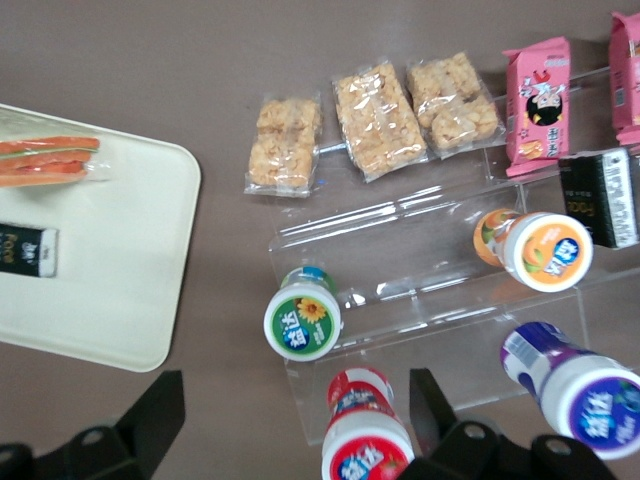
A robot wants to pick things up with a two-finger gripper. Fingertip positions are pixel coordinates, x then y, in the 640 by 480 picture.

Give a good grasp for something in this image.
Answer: [[246, 139], [330, 150]]

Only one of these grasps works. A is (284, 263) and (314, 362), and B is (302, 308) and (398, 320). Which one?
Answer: A

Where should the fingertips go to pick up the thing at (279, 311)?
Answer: [[257, 301], [352, 322]]

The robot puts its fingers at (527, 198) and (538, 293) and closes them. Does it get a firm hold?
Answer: Yes

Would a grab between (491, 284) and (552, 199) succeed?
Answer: Yes

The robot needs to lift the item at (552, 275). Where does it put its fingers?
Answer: [[515, 294], [546, 199]]

